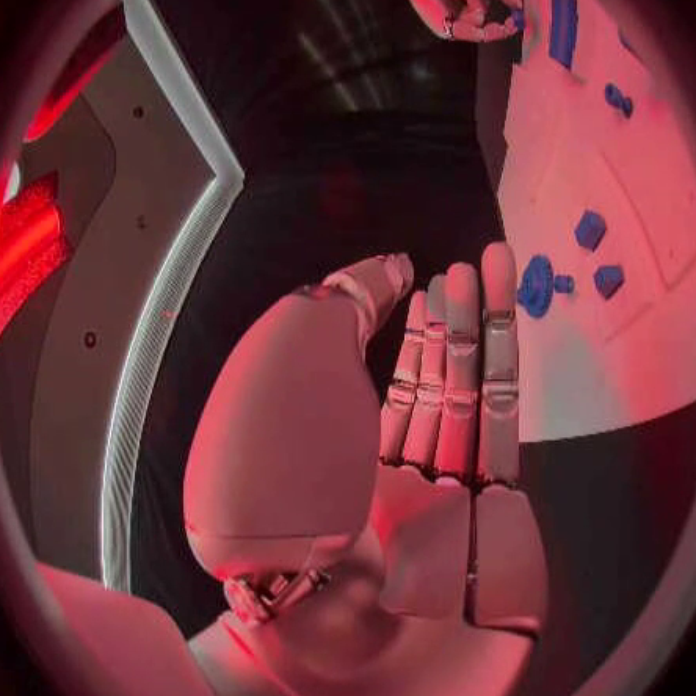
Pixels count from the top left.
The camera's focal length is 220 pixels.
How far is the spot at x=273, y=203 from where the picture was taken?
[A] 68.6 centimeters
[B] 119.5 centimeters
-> [B]
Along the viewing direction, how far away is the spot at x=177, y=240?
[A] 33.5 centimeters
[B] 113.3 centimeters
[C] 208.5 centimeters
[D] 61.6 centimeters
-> [B]
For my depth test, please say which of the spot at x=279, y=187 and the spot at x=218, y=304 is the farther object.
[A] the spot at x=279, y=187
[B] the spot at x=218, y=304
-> [A]
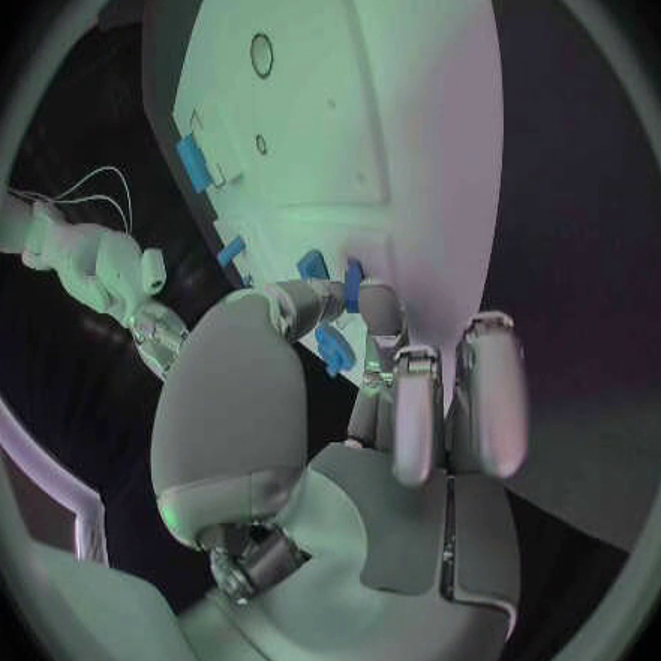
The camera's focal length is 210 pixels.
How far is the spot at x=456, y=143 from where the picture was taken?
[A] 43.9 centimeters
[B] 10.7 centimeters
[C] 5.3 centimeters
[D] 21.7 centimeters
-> [C]
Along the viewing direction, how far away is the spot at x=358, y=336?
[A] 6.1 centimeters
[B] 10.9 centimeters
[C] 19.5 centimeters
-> [C]
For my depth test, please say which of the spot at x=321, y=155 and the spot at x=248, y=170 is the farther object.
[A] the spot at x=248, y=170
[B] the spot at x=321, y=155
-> [A]
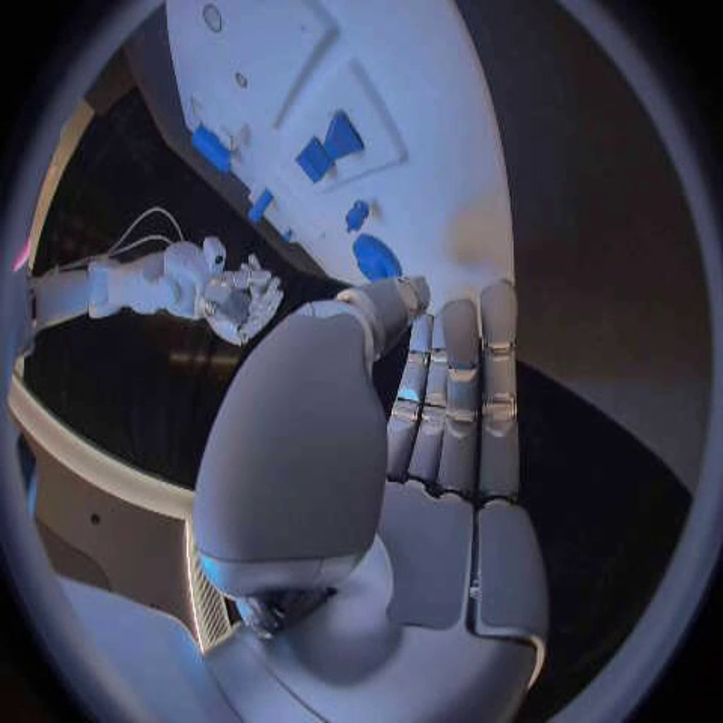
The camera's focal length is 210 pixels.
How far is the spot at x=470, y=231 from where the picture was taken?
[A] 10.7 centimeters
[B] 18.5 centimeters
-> [A]
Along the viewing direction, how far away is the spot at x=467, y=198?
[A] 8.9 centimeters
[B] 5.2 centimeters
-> [A]
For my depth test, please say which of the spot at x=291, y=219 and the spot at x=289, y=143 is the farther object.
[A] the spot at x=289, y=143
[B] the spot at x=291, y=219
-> [B]
